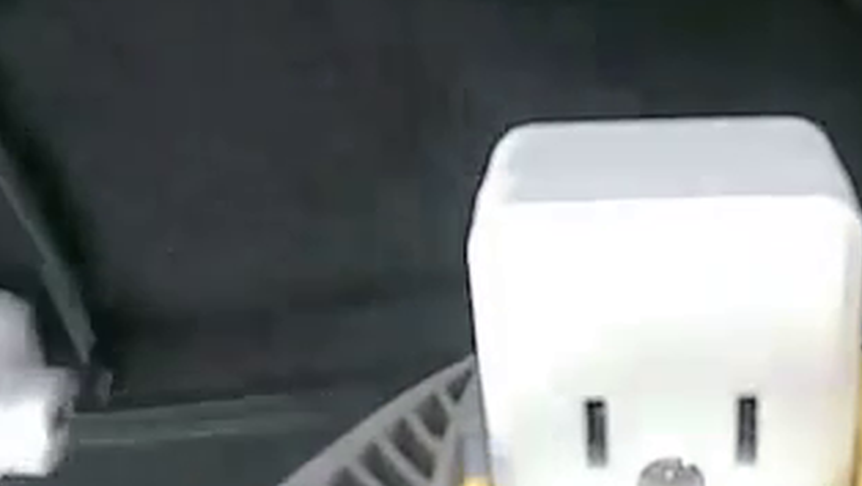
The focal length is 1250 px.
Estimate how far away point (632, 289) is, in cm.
10.4
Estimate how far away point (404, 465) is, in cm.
10.8
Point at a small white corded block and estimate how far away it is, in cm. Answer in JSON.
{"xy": [668, 273], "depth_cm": 10.4}
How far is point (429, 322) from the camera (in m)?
0.176
